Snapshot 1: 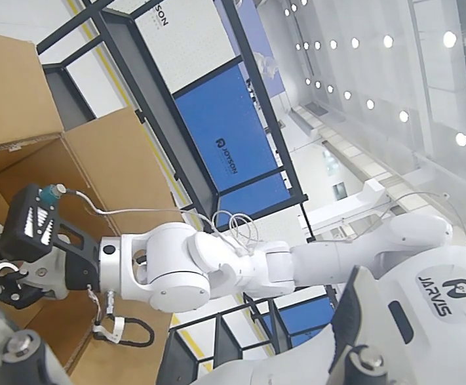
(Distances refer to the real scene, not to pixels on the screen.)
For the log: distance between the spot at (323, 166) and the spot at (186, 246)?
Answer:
About 660 centimeters.
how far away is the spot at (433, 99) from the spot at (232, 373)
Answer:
Around 591 centimeters.
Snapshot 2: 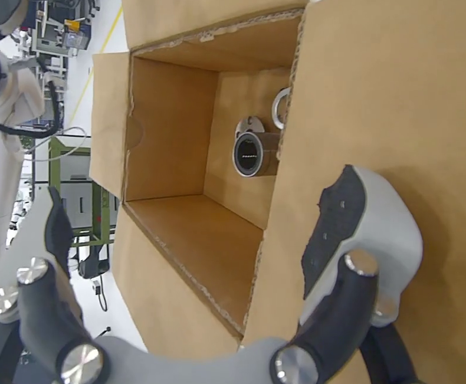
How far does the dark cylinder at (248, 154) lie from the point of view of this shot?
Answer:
Around 33 centimeters.
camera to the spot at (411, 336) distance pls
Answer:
It's roughly 12 centimeters from the lens.
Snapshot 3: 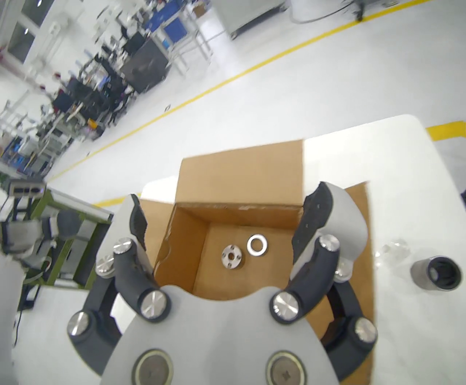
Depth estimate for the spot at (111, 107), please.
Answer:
Close to 385 centimeters.
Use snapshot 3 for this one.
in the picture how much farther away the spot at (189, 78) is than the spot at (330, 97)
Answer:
165 centimeters, approximately.
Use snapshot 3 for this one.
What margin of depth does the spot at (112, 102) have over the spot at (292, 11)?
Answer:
Around 159 centimeters deeper.
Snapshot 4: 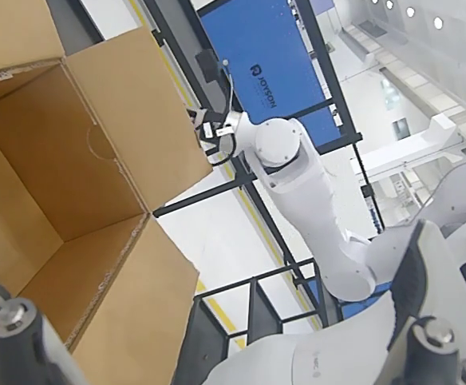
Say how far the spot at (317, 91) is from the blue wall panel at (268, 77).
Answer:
It comes to 43 centimeters.
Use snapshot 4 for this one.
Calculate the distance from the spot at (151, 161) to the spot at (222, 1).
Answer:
Approximately 273 centimeters.
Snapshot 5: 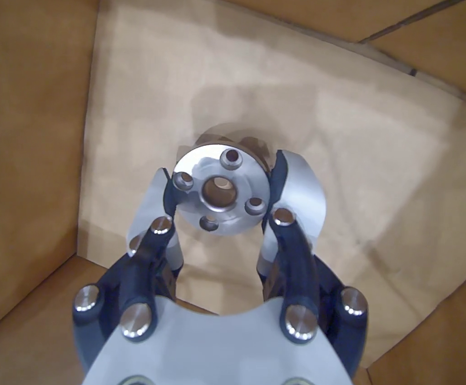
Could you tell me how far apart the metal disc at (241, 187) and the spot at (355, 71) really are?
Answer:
Close to 8 centimeters.
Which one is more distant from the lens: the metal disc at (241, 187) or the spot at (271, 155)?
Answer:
The spot at (271, 155).
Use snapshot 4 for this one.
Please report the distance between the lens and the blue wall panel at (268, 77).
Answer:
311 centimeters from the camera.
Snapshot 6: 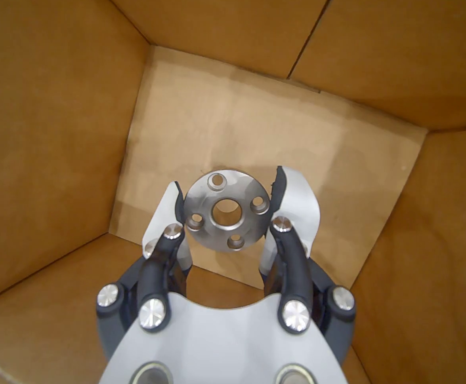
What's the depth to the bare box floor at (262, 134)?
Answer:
It's roughly 19 centimeters from the lens.
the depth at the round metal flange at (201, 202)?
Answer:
11 centimeters.
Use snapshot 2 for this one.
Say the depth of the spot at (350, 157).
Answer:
It's roughly 13 centimeters from the lens.
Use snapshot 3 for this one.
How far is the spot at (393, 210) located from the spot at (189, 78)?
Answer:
Roughly 336 centimeters.
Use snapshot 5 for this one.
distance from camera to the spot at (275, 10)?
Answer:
9 centimeters.
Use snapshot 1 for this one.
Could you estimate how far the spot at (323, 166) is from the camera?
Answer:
The depth is 668 centimeters.
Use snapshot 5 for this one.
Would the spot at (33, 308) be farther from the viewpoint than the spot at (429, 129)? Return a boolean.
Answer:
true
